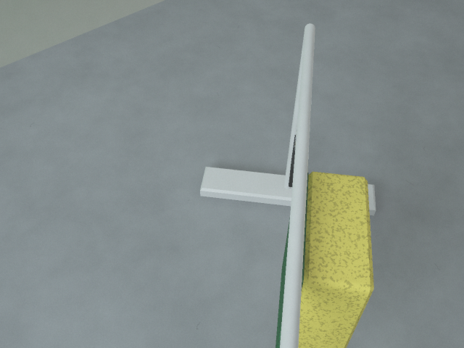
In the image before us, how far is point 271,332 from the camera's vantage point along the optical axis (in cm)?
36.8

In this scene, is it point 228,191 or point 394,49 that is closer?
point 228,191

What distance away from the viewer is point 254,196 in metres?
0.44

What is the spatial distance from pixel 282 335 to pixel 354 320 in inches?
2.38

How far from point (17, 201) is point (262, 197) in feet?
0.75

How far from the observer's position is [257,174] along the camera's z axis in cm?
45.5

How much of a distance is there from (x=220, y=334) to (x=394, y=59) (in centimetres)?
40.5

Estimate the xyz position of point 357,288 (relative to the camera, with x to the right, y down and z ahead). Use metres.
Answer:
(0.054, 0.049, 0.207)

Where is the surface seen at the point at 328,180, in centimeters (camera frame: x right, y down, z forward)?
(4.9, 0.4, 24.5)

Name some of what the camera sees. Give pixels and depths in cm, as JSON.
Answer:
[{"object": "sponge", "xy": [333, 261], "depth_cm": 21.4}]

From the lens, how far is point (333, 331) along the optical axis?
24.0 cm

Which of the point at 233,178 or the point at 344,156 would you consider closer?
the point at 233,178

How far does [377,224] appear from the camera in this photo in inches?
17.04

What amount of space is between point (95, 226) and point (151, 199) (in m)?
0.06

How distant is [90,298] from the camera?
386 millimetres

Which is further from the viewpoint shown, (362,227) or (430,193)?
(430,193)

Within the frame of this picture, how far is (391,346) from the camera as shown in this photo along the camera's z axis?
36.0 centimetres

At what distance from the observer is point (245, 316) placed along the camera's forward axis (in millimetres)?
376
